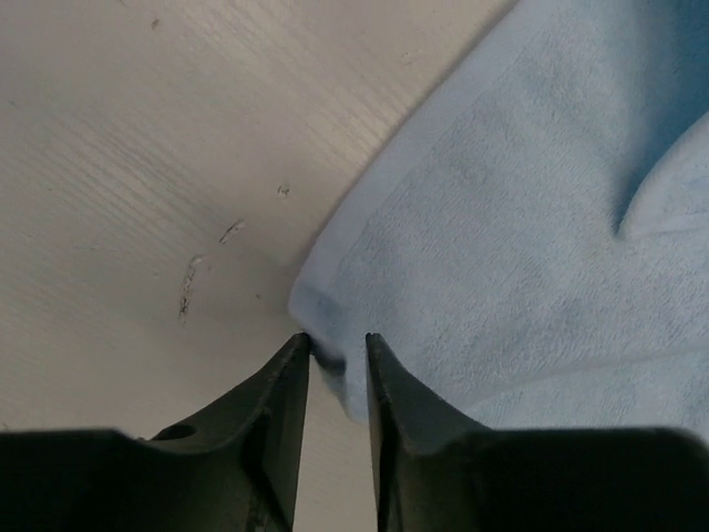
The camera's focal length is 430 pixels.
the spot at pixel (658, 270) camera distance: 7.4 in.
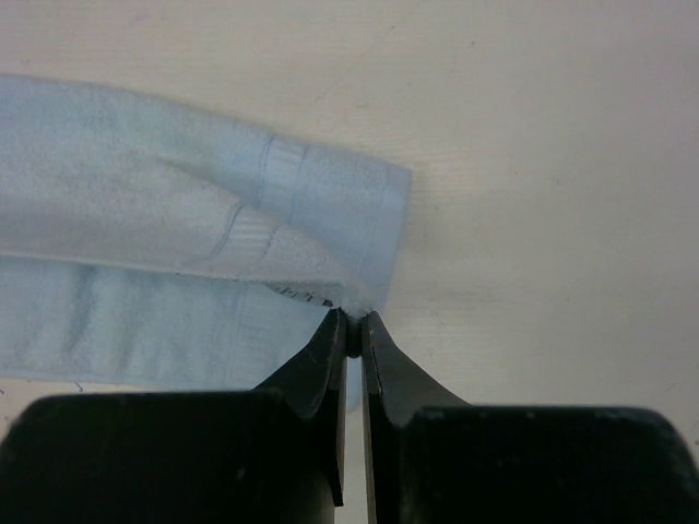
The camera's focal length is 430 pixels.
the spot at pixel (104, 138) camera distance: 9.8 in.
